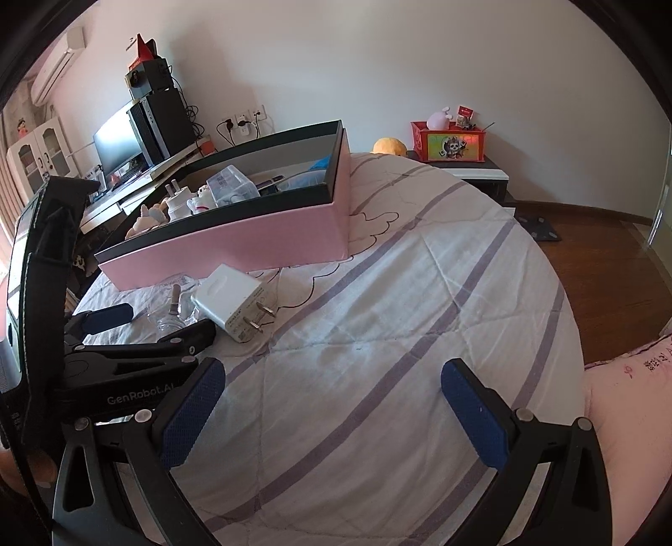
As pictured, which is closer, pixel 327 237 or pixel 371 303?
pixel 371 303

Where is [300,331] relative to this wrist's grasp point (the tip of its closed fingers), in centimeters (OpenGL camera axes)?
(-1.8, 1.2, -1.6)

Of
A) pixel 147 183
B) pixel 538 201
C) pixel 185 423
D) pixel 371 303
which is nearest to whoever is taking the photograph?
pixel 185 423

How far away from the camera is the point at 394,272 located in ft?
0.527

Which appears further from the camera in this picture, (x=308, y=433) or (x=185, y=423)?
(x=308, y=433)

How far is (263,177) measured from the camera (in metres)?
0.340

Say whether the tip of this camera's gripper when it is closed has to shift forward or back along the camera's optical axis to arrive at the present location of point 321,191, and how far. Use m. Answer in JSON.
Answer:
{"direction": "forward", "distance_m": 0.020}

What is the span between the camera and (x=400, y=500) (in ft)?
0.242

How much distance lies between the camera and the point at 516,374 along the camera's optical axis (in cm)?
9.6

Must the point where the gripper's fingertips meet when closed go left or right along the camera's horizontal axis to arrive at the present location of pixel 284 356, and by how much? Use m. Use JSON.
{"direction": "left", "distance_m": 0.026}

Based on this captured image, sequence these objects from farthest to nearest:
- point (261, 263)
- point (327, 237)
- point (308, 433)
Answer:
1. point (261, 263)
2. point (327, 237)
3. point (308, 433)

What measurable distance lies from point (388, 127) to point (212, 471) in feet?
4.558

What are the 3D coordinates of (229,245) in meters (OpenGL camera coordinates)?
(-0.075, 0.031, -0.181)

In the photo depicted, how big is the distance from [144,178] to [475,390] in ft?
4.038

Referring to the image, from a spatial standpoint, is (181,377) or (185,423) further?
(181,377)

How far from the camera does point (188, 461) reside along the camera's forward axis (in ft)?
0.322

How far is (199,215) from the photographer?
0.164 metres

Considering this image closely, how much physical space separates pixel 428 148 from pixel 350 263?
108.2cm

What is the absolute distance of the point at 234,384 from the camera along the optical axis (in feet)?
0.426

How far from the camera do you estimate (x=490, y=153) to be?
1088mm

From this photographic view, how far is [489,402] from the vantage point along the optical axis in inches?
2.73

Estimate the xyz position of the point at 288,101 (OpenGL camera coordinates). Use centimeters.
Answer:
(-21.2, 92.8, -103.7)

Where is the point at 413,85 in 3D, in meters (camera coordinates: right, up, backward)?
(0.395, 0.972, -0.914)

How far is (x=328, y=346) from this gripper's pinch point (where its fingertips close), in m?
0.008

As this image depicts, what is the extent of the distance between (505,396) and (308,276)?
140mm

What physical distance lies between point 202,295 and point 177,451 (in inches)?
4.59

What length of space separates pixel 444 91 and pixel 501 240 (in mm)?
1265
